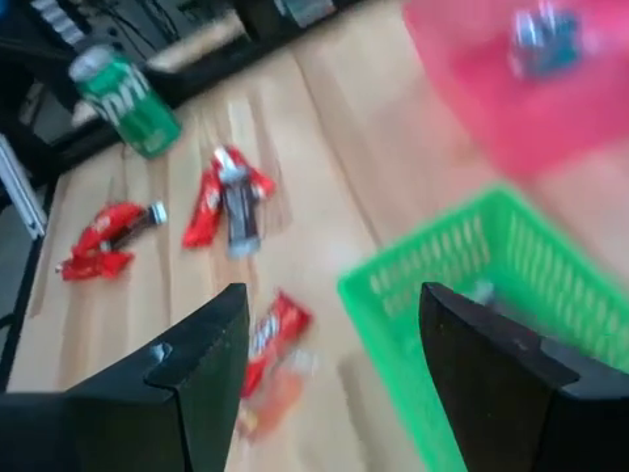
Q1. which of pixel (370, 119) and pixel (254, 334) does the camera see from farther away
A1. Pixel (370, 119)

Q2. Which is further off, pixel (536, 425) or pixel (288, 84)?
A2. Pixel (288, 84)

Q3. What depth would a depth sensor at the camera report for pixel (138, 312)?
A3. About 15.1 in

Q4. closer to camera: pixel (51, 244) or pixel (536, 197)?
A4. Pixel (536, 197)

